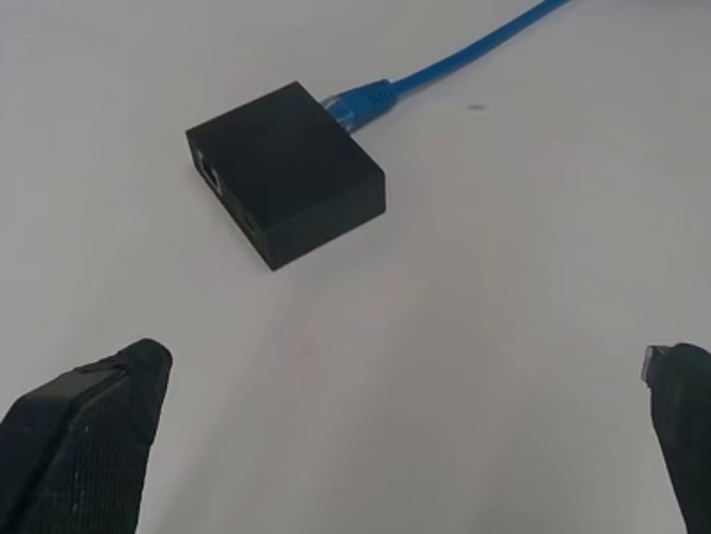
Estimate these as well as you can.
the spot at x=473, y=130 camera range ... 0.253m
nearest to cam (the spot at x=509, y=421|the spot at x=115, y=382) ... The spot at x=115, y=382
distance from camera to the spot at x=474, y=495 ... 0.172m
